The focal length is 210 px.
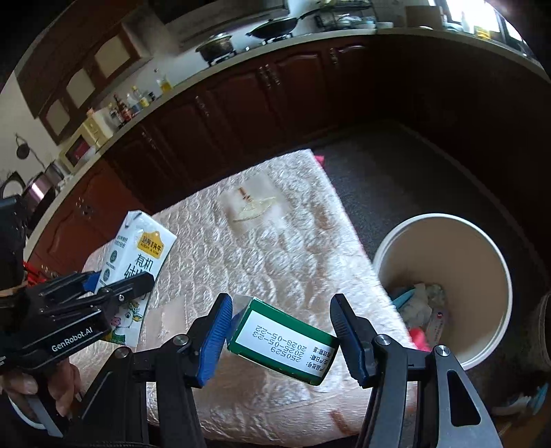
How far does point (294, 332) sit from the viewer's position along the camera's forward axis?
0.095m

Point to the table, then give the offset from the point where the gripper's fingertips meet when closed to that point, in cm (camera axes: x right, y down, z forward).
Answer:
(275, 262), offset (-0.3, -1.5, 13.5)

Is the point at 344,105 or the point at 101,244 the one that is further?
the point at 344,105

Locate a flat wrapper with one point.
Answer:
[248,207]

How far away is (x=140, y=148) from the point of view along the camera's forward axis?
3.479 feet

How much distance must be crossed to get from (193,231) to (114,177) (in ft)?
4.203

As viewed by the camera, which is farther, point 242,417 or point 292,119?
point 292,119

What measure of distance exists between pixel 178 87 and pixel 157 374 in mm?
1344

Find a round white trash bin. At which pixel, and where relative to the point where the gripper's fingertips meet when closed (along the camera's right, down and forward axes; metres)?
(444, 217), offset (0.298, -0.085, 0.164)

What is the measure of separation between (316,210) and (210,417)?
0.275 meters

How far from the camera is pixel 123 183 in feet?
3.885

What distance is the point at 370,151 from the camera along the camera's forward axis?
1.191 metres

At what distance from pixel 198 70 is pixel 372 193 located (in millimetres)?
1560

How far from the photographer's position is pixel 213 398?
0.474 ft

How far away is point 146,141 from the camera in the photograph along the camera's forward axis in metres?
1.045

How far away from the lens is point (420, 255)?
37.5 cm

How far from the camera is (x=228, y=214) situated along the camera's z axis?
0.362 metres

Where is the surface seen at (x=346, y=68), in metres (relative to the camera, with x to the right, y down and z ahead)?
(0.436, -1.113, 0.946)

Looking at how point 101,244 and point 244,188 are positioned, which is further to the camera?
point 101,244

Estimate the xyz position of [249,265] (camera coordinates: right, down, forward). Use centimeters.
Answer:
(-3.7, 2.8, 27.8)
